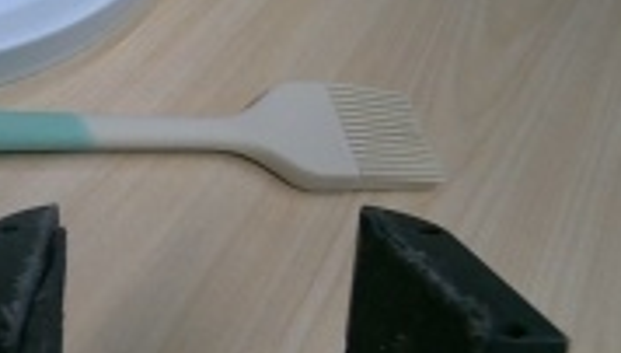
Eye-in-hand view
how much further is pixel <218, 92> than pixel <245, 316> from the cam
I need it in cm. Number only. 3.6
What distance is pixel <273, 169> from the camera at? I need it in cm. Number only. 19.5
I want to know how far pixel <165, 99> is from pixel <218, 92>. I need it in cm. Number only. 1.6
